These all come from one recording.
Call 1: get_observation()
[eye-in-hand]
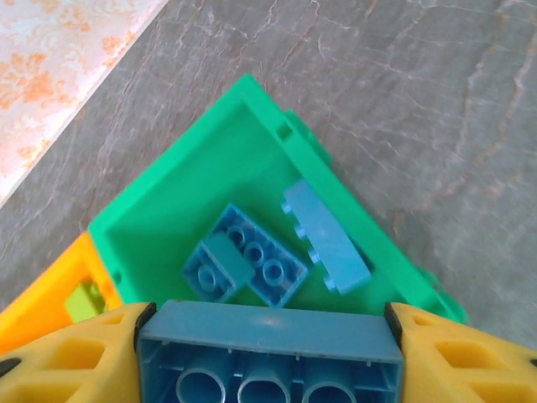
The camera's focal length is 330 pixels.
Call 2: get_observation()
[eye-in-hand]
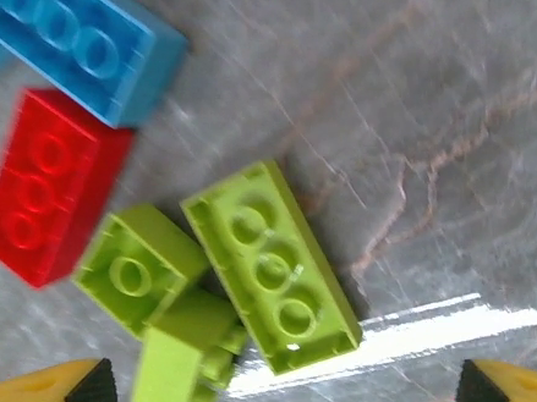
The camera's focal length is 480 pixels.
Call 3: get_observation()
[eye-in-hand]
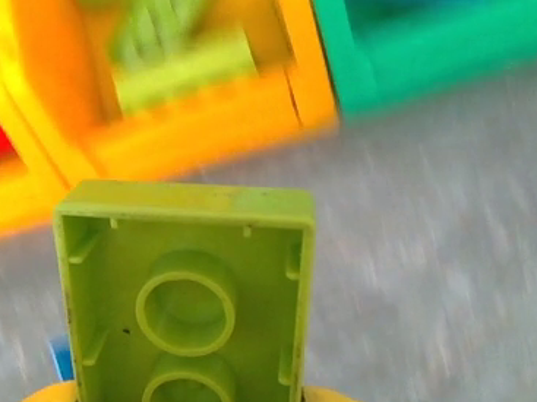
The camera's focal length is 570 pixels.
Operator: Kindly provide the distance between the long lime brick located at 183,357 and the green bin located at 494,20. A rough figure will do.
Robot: About 8 inches
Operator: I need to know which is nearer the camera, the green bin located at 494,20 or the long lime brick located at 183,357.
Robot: The long lime brick
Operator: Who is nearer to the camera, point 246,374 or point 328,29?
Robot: Point 246,374
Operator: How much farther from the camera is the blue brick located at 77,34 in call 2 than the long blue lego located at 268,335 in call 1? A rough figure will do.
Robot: 3 inches
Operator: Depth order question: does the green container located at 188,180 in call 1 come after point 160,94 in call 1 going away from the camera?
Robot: No
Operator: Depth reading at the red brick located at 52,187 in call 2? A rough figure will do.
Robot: About 6 inches
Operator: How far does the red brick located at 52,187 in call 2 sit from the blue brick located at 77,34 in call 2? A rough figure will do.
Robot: About 2 inches
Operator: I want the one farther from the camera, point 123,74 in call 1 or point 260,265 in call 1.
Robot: Point 123,74 in call 1
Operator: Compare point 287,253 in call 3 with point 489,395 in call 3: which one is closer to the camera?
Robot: Point 287,253 in call 3
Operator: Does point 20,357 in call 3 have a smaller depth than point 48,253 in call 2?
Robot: No
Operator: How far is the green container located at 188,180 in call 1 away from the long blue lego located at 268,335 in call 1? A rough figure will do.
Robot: About 5 inches
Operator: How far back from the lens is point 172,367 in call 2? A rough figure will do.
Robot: About 6 inches
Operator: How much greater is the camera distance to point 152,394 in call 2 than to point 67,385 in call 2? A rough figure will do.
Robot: About 3 inches
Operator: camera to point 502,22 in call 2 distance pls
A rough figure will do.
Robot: About 5 inches
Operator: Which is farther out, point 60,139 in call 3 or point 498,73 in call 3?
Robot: Point 498,73 in call 3
